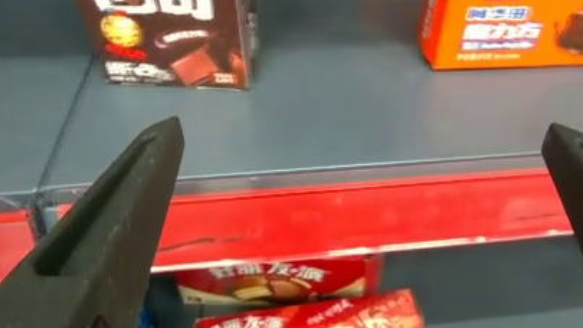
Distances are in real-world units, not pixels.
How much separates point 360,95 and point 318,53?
5.1 centimetres

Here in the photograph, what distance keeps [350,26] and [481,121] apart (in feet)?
0.408

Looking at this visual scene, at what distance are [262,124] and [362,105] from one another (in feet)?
0.192

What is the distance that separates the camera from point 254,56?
293 mm

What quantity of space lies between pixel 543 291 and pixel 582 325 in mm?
58

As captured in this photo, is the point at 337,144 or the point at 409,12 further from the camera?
the point at 409,12

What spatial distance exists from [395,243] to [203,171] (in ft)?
0.344

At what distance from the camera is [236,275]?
599 millimetres

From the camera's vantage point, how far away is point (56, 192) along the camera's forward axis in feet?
0.774

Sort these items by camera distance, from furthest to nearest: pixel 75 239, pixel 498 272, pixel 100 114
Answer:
pixel 498 272 → pixel 100 114 → pixel 75 239

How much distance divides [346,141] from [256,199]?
57 millimetres

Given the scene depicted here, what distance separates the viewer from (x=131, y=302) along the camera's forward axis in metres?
0.096

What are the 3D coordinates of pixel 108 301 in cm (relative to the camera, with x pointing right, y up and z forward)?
(-3.1, -2.4, 8.5)

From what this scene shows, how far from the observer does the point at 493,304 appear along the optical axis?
0.587 m

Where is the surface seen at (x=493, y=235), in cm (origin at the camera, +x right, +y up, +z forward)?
(10.8, -3.8, 24.4)

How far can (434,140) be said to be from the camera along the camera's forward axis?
0.249 m

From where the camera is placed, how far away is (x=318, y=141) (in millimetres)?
253

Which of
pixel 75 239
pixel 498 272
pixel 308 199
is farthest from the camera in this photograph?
pixel 498 272

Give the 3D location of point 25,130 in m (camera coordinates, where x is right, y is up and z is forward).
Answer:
(-0.144, 0.019, 0.269)

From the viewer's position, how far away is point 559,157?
11.3cm

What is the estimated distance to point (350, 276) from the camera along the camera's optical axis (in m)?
0.568

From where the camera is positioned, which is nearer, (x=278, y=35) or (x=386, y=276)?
(x=278, y=35)

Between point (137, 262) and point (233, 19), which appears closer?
point (137, 262)
